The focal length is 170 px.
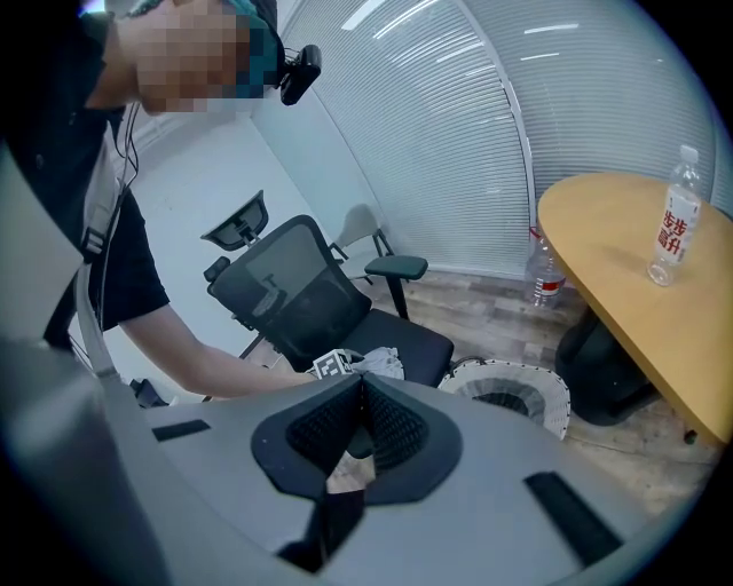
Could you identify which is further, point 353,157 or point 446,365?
point 353,157

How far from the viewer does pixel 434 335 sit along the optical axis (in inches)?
22.76

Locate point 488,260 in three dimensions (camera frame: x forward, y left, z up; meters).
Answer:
(1.093, -0.869, 0.228)

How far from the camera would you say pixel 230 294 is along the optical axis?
57.0 cm

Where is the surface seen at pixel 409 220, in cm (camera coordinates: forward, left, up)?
(131.2, -33.4, 57.5)

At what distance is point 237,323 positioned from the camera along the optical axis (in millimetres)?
1871

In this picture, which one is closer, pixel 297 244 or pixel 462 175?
pixel 297 244

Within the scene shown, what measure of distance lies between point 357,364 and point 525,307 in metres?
1.07

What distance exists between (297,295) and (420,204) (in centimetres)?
103.6

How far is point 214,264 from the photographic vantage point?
5.176ft

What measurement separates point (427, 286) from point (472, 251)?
46.1 cm

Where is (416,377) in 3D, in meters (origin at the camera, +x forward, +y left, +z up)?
(0.516, -0.157, -0.275)

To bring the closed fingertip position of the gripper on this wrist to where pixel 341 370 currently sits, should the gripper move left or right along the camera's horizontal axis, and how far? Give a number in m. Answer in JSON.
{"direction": "left", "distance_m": 0.051}

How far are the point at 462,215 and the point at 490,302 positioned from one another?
611 millimetres

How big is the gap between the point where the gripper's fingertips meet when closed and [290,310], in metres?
0.66

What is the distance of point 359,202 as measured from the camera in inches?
58.74

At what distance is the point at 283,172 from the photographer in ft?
5.82

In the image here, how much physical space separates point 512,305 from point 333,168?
1.77 m

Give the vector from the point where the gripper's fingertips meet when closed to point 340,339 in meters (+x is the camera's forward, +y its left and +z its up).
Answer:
(0.692, 0.121, -0.172)

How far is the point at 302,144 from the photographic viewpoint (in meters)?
1.31

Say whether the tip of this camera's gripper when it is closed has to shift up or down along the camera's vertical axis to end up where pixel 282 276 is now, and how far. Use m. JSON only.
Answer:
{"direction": "up", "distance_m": 0.117}

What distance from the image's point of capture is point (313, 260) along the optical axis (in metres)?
0.73

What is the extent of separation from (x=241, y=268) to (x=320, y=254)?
0.33 m

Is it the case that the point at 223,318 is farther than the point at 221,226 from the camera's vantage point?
Yes

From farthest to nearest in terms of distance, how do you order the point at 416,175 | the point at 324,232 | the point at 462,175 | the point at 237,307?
the point at 324,232, the point at 416,175, the point at 462,175, the point at 237,307

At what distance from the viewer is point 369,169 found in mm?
1169

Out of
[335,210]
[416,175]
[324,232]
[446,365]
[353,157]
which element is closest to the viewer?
[446,365]
